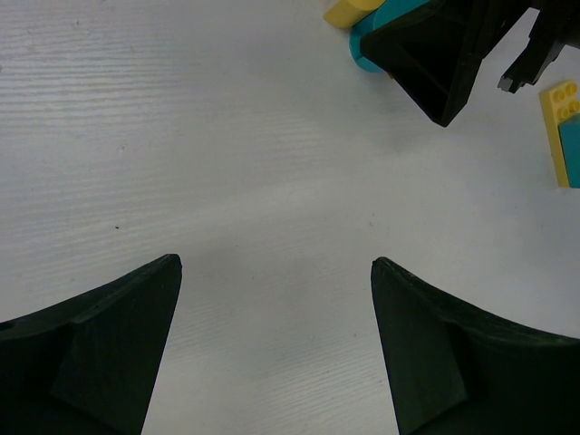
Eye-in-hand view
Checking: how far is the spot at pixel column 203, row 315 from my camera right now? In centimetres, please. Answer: 24.2cm
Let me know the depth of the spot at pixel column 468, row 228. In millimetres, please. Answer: 311mm
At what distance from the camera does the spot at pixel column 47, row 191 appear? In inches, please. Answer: 7.9in
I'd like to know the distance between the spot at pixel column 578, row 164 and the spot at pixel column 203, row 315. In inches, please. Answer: 13.8in
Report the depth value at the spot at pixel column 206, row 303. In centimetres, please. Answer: 24.1cm
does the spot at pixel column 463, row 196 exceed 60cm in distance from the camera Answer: No
